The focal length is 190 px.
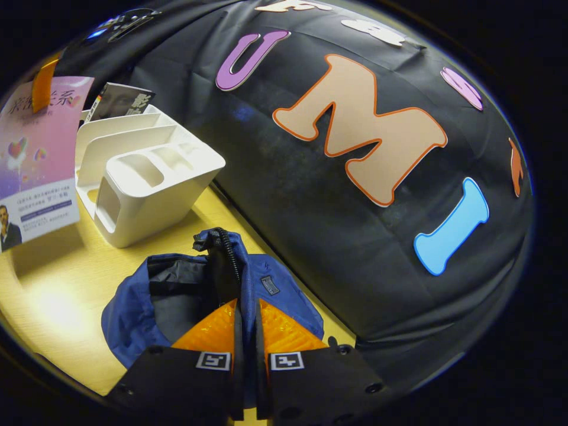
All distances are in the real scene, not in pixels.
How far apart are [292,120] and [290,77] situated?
0.148 m

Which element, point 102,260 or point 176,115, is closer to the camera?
point 102,260

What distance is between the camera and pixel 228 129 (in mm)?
485

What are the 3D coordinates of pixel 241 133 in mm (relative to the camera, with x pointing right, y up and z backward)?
(-111, 254, -475)

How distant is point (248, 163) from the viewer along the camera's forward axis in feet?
1.632

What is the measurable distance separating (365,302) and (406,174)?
1.296 ft

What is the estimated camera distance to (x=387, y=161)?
351 mm

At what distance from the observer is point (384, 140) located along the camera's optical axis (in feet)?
1.104

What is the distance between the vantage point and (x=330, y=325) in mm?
474

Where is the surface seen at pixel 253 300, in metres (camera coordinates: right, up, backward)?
(-0.020, -0.072, -0.121)

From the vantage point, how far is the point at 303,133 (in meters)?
0.401

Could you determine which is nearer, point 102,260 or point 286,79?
point 102,260

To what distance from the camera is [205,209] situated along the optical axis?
501 millimetres

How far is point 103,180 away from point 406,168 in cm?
55.5

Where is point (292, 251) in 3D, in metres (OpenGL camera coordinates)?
(0.026, -0.122, -0.516)

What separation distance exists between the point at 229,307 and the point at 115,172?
0.802ft

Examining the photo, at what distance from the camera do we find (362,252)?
43.0 centimetres

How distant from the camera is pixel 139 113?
30.8 centimetres

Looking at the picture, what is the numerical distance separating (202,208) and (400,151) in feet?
1.741

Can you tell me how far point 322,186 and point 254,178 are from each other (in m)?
0.189

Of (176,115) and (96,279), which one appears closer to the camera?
(96,279)

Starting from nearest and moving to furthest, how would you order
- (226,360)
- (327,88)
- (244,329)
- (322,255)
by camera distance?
(226,360) < (244,329) < (327,88) < (322,255)

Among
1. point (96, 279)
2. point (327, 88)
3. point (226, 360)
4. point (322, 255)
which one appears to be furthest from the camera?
point (322, 255)
